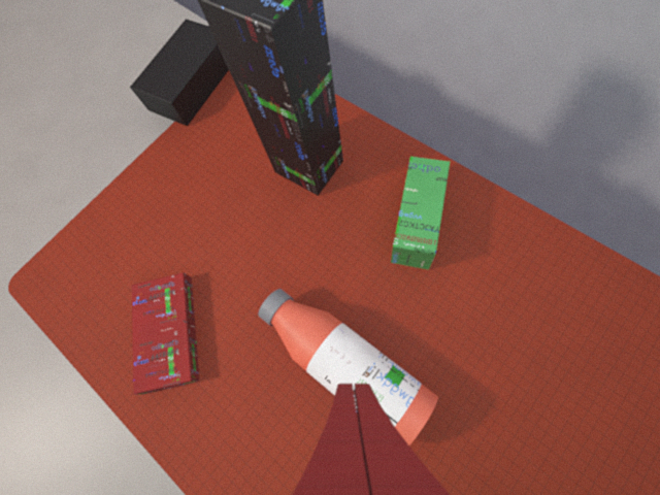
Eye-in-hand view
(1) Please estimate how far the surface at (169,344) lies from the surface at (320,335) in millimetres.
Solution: 140
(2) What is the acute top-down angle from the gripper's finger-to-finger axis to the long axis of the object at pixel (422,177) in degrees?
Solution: 76
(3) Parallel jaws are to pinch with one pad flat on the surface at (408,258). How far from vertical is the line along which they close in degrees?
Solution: 90
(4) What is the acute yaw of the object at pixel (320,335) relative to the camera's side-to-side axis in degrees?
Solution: 38
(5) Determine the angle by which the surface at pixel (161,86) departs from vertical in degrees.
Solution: 90
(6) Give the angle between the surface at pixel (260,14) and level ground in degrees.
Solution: 0
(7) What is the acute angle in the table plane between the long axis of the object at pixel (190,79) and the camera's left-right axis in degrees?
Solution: 62
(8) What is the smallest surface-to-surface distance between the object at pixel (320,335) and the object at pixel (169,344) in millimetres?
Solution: 67
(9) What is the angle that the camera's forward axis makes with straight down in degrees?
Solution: 22
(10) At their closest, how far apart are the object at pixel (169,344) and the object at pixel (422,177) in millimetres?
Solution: 191
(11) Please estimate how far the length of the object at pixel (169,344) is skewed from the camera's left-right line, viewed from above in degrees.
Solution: 78
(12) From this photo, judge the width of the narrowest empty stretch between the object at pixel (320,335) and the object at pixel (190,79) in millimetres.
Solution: 238
